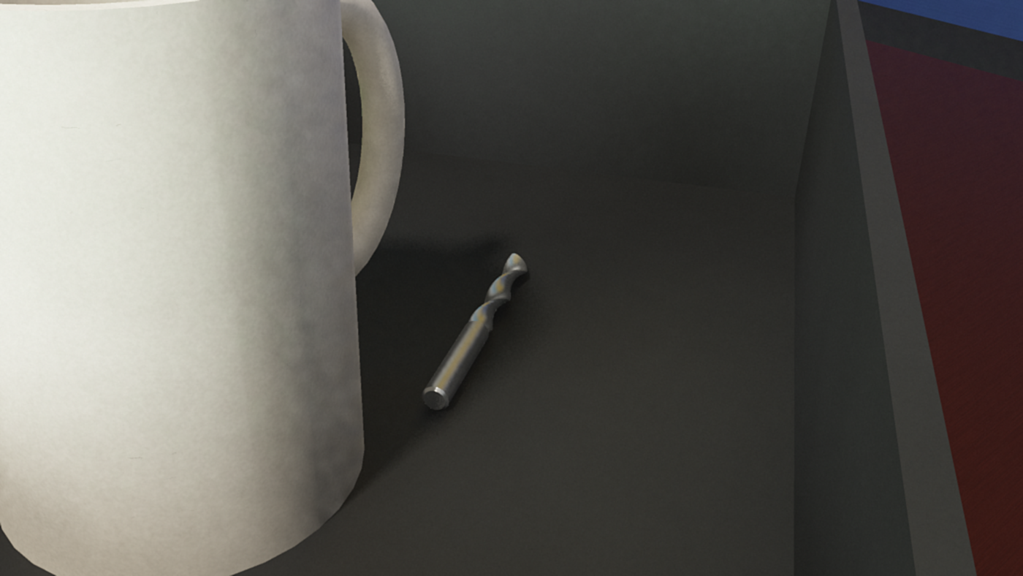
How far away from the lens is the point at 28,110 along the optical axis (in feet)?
0.47

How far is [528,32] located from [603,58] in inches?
1.05

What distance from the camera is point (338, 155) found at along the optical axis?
0.596 ft

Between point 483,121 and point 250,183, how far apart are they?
208 mm

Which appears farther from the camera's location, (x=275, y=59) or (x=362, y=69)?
(x=362, y=69)

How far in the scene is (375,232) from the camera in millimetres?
248

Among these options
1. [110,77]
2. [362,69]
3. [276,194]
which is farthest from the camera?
[362,69]

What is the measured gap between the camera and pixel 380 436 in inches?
9.07

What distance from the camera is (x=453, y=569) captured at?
0.20 metres

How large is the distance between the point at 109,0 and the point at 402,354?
10.6 centimetres

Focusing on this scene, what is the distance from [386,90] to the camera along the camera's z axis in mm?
236

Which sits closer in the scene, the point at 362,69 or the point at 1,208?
the point at 1,208

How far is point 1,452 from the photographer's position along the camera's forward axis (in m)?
0.18

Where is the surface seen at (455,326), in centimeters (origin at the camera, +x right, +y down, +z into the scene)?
(-1.5, 1.0, 27.2)

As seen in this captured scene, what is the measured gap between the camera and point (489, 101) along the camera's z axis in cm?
35.8

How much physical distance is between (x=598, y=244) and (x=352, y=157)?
104mm

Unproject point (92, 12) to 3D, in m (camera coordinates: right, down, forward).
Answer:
(-0.056, -0.037, 0.138)

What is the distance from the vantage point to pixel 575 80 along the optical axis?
1.140ft

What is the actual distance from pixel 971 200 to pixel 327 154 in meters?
0.27

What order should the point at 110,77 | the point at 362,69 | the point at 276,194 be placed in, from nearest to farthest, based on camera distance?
the point at 110,77
the point at 276,194
the point at 362,69

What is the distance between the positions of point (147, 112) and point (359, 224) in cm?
10.1

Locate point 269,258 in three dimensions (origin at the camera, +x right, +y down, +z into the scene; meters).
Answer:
(-0.040, -0.005, 0.169)
